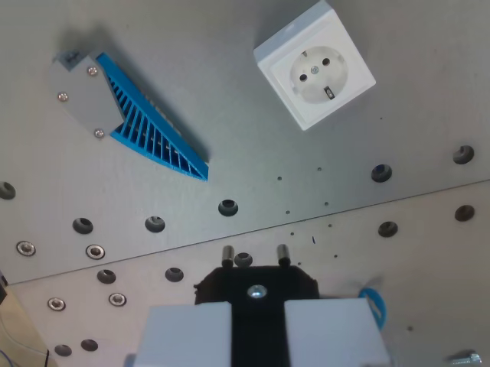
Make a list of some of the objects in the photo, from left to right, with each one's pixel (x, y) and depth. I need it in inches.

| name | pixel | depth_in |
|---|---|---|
| silver metal screw | [26, 248] | 17.3 |
| silver metal screw | [57, 304] | 18.6 |
| silver metal screw | [62, 96] | 13.1 |
| silver metal screw | [93, 70] | 12.8 |
| silver metal screw | [94, 251] | 17.4 |
| silver metal screw | [116, 299] | 18.5 |
| blue fin gripper finger | [145, 131] | 14.7 |
| white power socket | [313, 64] | 13.1 |

